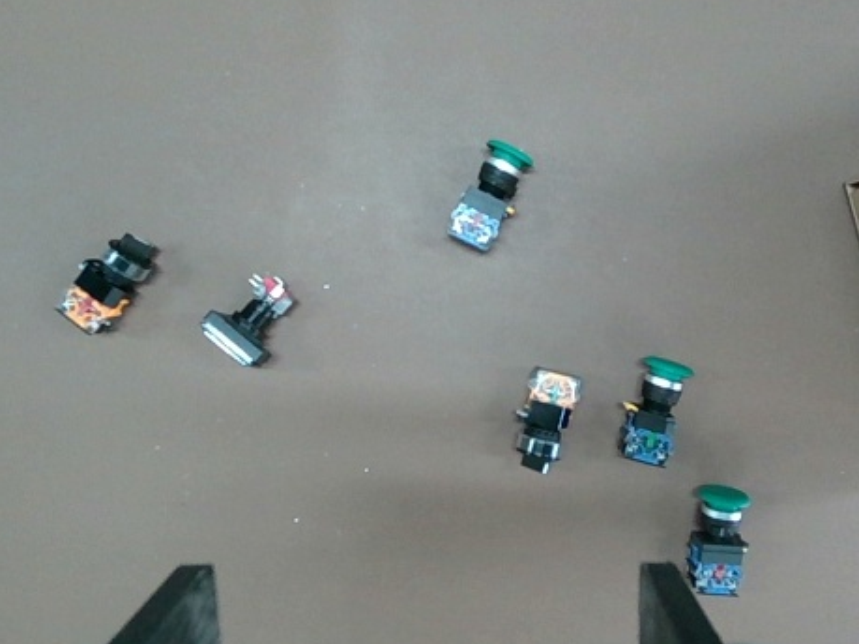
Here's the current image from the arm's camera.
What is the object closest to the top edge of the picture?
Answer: It is a push-button switch with a green mushroom-shaped cap and a blue base.
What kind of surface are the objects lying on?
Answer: They are lying on a plain, flat, grayish-brown surface.
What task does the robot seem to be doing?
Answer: Picking up or sorting small parts
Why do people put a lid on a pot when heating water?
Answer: A lid keeps the heat in, so the water boils sooner.
Should you shift left or right to be lined up with the green-capped buttons near (717, 541)?
Answer: right
